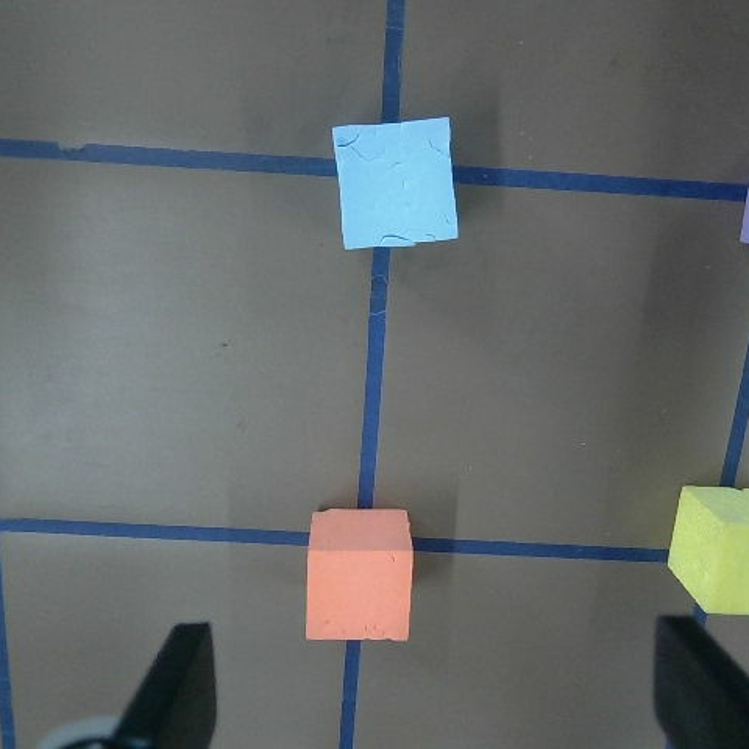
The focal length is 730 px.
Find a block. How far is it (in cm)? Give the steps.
Pixel: (395, 167)
Endpoints: (390, 123), (400, 246)
Apparent size = √((400 − 390)² + (246 − 123)²) = 123 px
True size ≈ 6.0 cm
Distance from the camera = focal length × true size ÷ apparent size = 730 × 6.0 ÷ 123 = 35.6 cm
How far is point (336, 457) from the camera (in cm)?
46.5
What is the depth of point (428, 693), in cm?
51.0
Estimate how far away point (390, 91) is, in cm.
41.0
